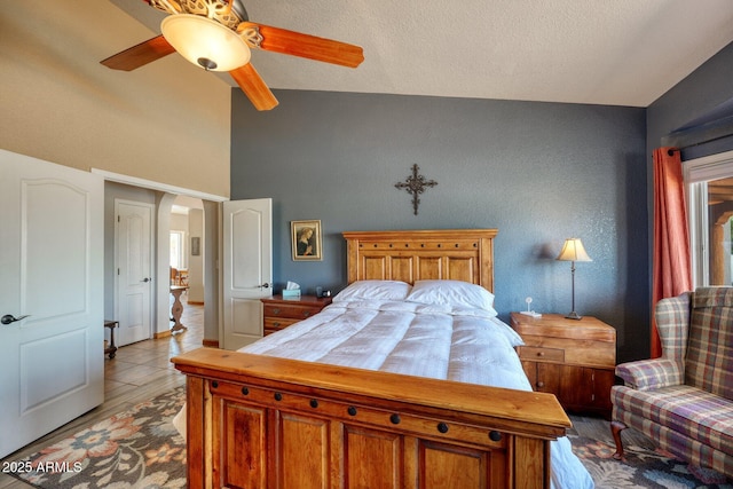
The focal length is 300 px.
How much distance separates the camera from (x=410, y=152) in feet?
11.2

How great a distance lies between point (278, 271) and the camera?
3.91 metres

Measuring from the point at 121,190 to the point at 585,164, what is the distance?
19.0 ft

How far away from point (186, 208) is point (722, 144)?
1011cm

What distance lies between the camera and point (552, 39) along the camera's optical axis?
216 cm

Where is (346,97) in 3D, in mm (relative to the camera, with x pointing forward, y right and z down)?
(3650, -245, -1794)

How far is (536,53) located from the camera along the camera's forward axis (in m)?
2.34

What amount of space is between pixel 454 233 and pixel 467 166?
0.76 meters

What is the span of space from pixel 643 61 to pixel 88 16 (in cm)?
448

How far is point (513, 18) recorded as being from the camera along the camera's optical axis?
2041mm

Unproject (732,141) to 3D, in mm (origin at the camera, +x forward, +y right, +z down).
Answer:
(2287, 2805, -790)

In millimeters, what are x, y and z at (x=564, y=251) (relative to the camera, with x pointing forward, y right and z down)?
(2719, 1800, 63)

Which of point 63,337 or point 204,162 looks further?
point 204,162

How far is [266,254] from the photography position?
3.76 metres

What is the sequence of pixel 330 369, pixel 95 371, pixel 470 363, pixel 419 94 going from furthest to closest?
pixel 419 94
pixel 95 371
pixel 470 363
pixel 330 369

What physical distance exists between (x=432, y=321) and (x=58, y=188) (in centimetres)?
295

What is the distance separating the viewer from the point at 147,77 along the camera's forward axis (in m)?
3.00

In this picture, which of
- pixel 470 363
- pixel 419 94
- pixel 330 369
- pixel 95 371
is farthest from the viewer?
pixel 419 94

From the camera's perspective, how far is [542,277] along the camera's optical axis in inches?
120

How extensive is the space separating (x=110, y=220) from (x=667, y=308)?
605cm

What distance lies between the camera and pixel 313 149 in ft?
12.4

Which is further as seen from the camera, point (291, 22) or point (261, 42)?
point (291, 22)

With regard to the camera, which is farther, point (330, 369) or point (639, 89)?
point (639, 89)
